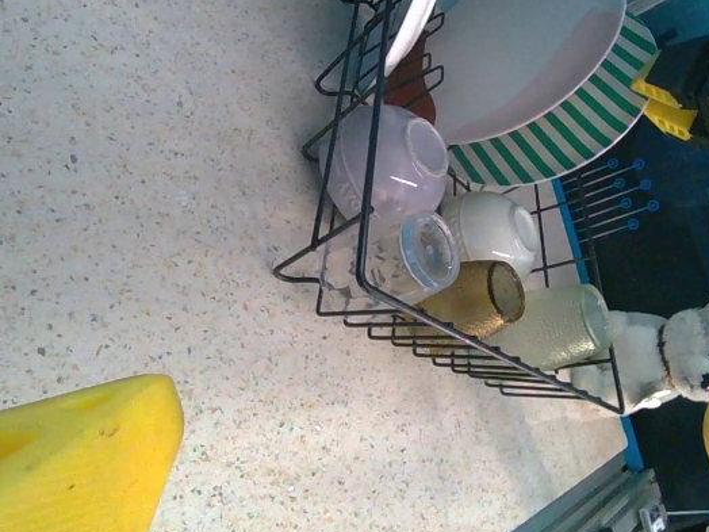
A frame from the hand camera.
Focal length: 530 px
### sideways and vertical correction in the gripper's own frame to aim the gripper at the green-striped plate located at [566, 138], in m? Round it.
right 0.12 m; down 0.09 m

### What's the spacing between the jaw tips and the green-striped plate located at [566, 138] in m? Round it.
approx. 0.44 m

